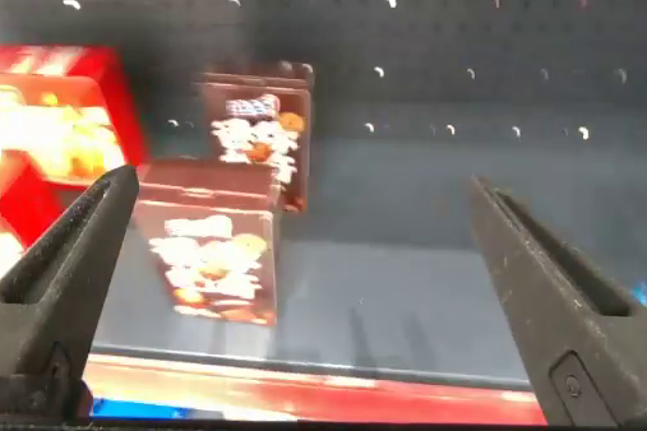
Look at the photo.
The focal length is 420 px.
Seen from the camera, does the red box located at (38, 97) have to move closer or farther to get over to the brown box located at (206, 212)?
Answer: closer
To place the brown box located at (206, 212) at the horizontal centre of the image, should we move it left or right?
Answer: right
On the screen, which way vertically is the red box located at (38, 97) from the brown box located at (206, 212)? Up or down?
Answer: up
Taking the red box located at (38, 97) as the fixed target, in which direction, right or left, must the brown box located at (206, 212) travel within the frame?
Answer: left
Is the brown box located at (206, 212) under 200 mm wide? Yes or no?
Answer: yes
